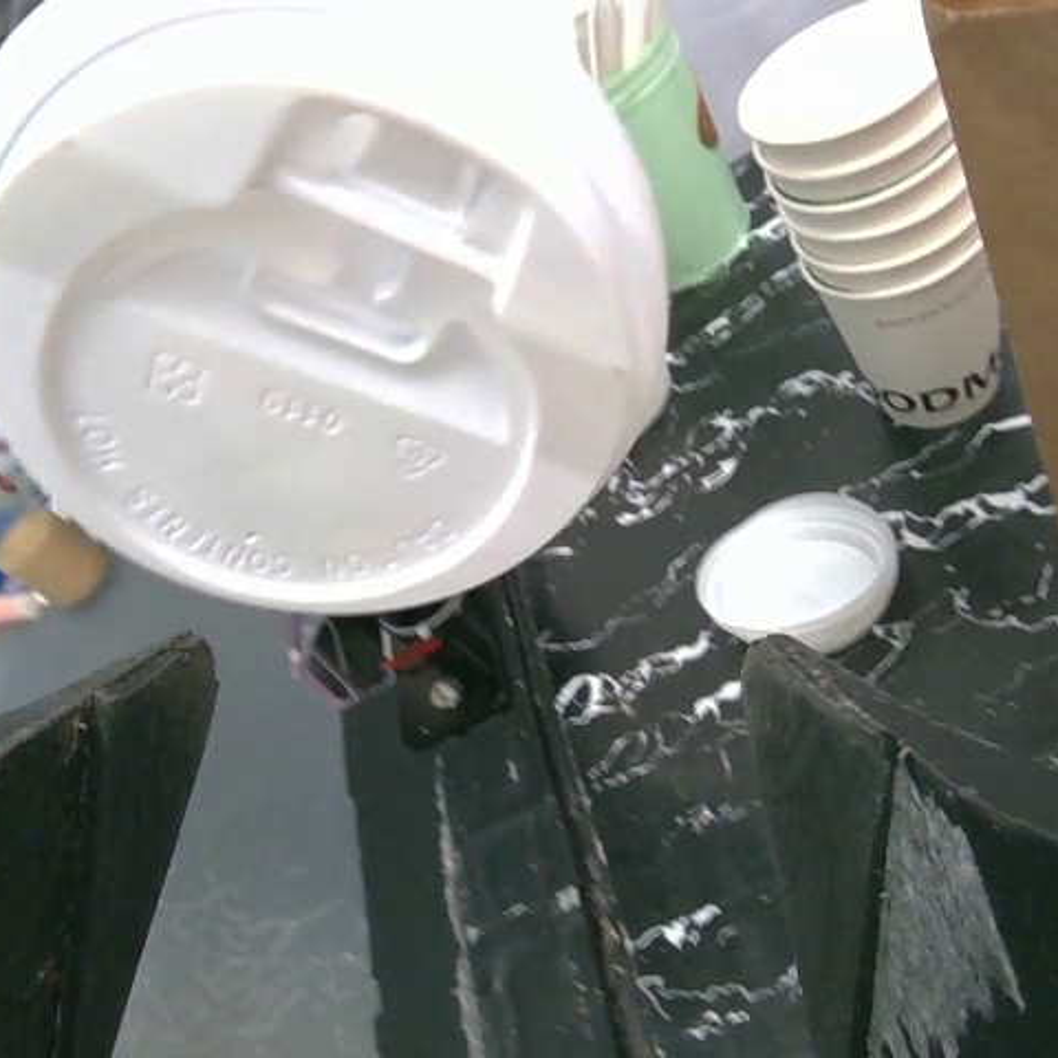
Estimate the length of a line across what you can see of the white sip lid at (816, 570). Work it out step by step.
Real size ≈ 9.3 cm
Endpoints: (707, 555), (894, 582)
Size in the image = √((894 - 707)² + (582 - 555)²) = 189 px
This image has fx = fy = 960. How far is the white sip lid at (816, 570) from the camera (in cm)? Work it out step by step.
Distance = focal length · real size / size in the image = 960 · 9.3 / 189 = 47.2 cm
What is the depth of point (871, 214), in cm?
39.3
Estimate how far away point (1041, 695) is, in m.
0.401
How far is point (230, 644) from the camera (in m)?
0.696
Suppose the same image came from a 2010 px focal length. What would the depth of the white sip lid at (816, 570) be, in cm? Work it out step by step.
Distance = focal length · real size / size in the image = 2010 · 9.3 / 189 = 98.9 cm
